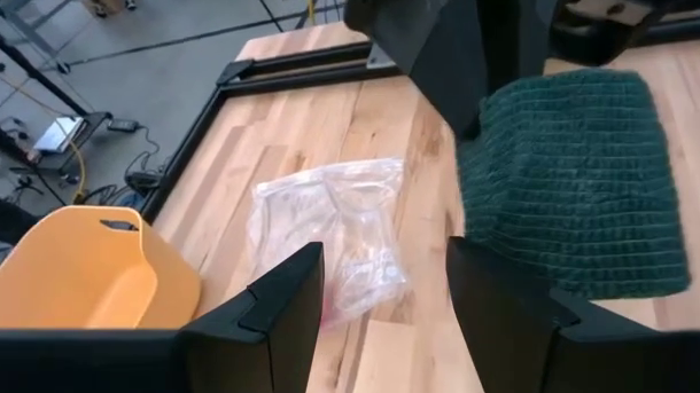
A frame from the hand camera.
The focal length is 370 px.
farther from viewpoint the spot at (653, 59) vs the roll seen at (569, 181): spot at (653, 59)
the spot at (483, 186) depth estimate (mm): 92
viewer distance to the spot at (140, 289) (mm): 463
